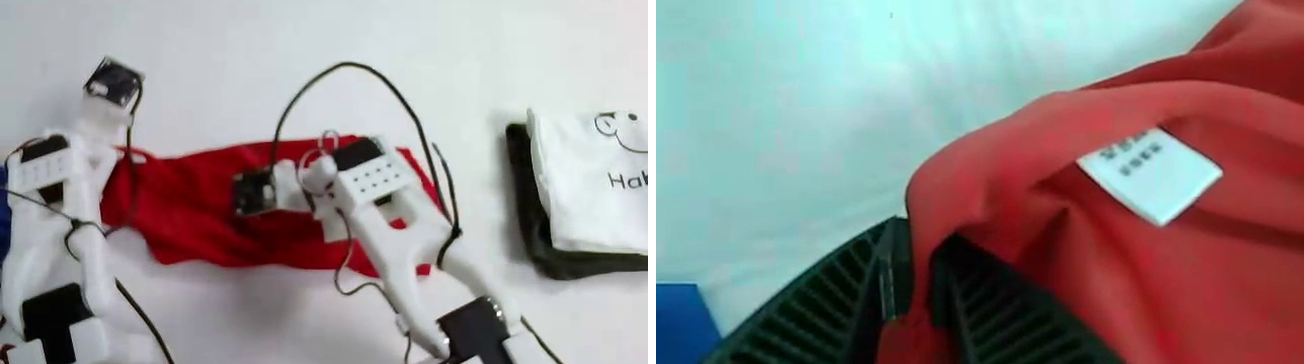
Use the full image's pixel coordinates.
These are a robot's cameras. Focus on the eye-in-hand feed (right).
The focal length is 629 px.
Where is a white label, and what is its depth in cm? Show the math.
Location: (1149, 173)
Edges: (1120, 203), (1175, 138)
Span in pixels = sqrt((1175 - 1120)^2 + (203 - 138)^2) = 85 px
Actual span ≈ 1.8 cm
Distance = focal length * actual span / span in pixels = 629 * 1.8 / 85 = 13.3 cm
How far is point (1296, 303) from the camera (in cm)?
13.9
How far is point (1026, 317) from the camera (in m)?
0.099
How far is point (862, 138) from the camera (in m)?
0.170
